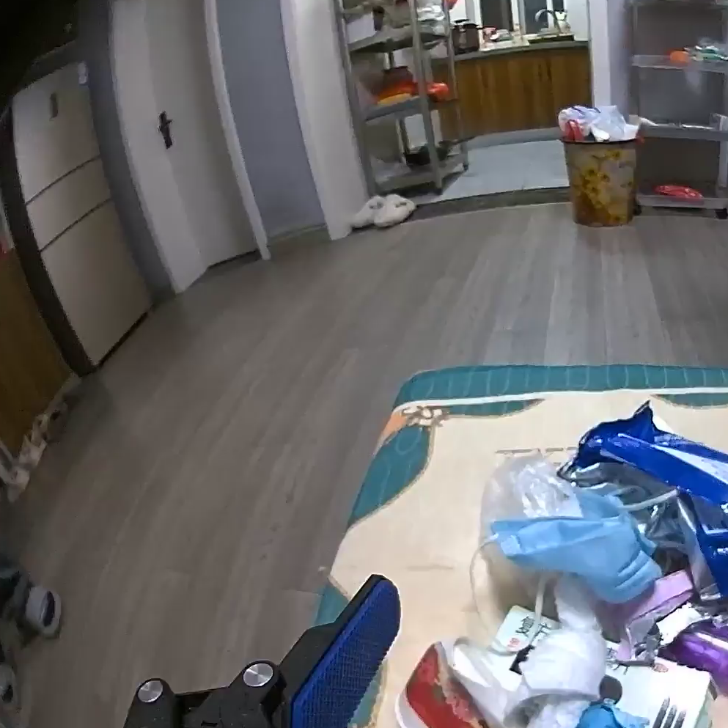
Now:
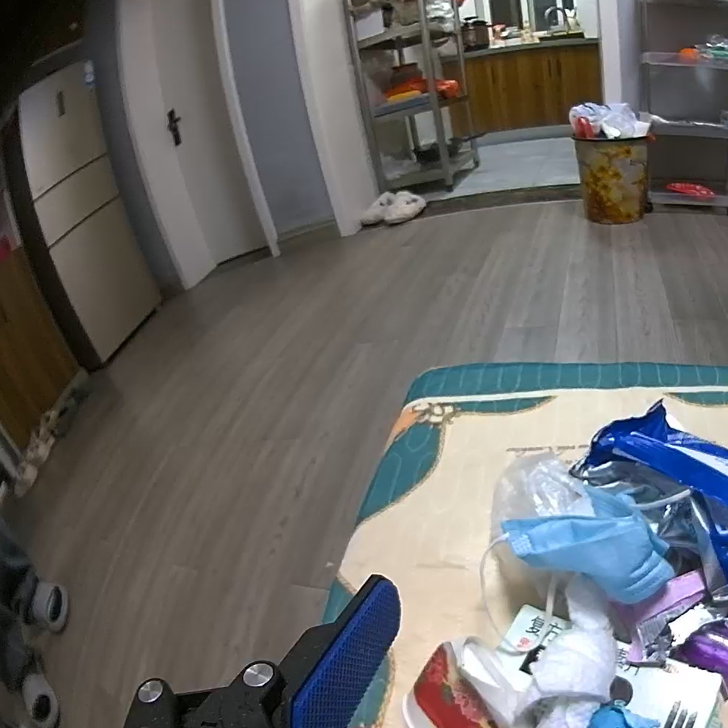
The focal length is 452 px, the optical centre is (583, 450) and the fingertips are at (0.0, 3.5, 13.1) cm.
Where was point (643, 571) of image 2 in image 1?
[631, 570]
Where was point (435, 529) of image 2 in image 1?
[425, 531]
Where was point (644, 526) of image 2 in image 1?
[632, 527]
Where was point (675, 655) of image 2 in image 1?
[664, 654]
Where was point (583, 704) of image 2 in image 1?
[574, 702]
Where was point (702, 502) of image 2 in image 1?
[689, 502]
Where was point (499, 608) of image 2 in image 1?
[489, 608]
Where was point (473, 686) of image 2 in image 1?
[464, 686]
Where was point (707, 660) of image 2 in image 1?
[696, 658]
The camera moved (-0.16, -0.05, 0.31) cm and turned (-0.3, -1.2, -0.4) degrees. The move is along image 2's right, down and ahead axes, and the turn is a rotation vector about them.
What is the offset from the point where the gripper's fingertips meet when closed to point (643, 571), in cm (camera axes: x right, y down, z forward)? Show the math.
Match in image 1: (631, 570)
Lens distortion: small
Without the rotation = (631, 570) rotated by (0.3, 1.2, 0.4) degrees = (640, 568)
Disparity in x = 640 - 643 = -3 px, too small to triangulate
Depth by eye: about 21.6 cm
Right of the camera = (x - centre x) * depth / focal length = (643 - 583) * 21.6 / 452 = 2.9 cm
Down from the camera = (y - centre y) * depth / focal length = (571 - 450) * 21.6 / 452 = 5.8 cm
From the fingertips = (right, down, depth) - fingertips = (2.9, 5.8, 21.6) - (0.0, 3.5, 13.1) = (2.9, 2.3, 8.5) cm
Between the fingers? no
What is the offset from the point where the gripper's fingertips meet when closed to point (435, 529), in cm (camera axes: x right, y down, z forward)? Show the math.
Match in image 1: (425, 531)
Lens distortion: small
Without the rotation = (425, 531) rotated by (0.3, 1.2, 0.4) degrees = (435, 527)
Disparity in y = 527 - 529 = -2 px, too small to triangulate
Depth by eye: about 31.9 cm
Right of the camera: about -11.0 cm
Down from the camera: about 5.9 cm
From the fingertips = (right, down, depth) - fingertips = (-11.0, 5.9, 31.9) - (0.0, 3.5, 13.1) = (-11.0, 2.4, 18.8) cm
Between the fingers? no
